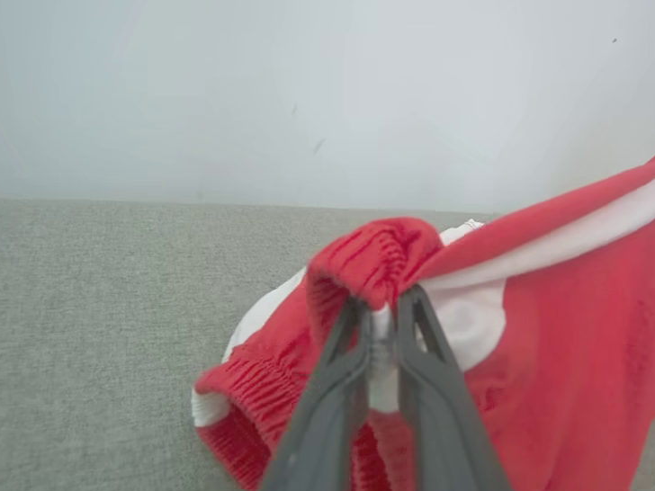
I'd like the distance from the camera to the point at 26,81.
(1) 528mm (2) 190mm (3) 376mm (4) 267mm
3
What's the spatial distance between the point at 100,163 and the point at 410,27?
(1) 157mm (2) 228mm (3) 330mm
3
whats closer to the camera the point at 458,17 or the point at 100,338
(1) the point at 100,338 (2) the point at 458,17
1
